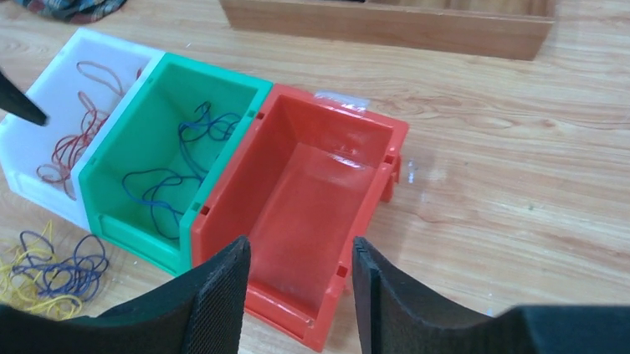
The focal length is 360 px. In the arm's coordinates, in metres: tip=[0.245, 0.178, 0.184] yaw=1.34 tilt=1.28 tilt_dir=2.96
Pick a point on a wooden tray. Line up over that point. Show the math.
Wooden tray: pixel (498, 28)
Spot straight below the gripper: (331, 287)
Error right in the image ≈ 0.159 m
Error up in the image ≈ 0.245 m
Image right, in the arm's axes = (cos(yaw), sin(yaw)) = (cos(1.34), sin(1.34)) = (0.229, 0.973)
Image up, in the arm's axes = (-sin(yaw), cos(yaw)) = (-0.973, 0.229)
Move = error right * image right + error up * image up = 0.159 * (0.229, 0.973) + 0.245 * (-0.973, 0.229) = (-0.202, 0.211) m
Goal = tip + move = (0.245, 0.178) + (-0.202, 0.211) = (0.043, 0.389) m
Length of the move = sqrt((-0.202)^2 + 0.211^2) = 0.292 m
Lined up to begin with (within 0.02 m)? 0.292 >= 0.02, so no
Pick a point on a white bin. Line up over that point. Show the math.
White bin: pixel (25, 141)
Spot straight below the gripper: (331, 287)
Error right in the image ≈ -0.310 m
Error up in the image ≈ 0.152 m
Image right, in the arm's axes = (cos(yaw), sin(yaw)) = (cos(1.34), sin(1.34)) = (0.229, 0.973)
Image up, in the arm's axes = (-sin(yaw), cos(yaw)) = (-0.973, 0.229)
Move = error right * image right + error up * image up = -0.310 * (0.229, 0.973) + 0.152 * (-0.973, 0.229) = (-0.219, -0.267) m
Goal = tip + move = (0.245, 0.178) + (-0.219, -0.267) = (0.026, -0.089) m
Length of the move = sqrt((-0.219)^2 + (-0.267)^2) = 0.345 m
Lined up to begin with (within 0.02 m)? 0.345 >= 0.02, so no
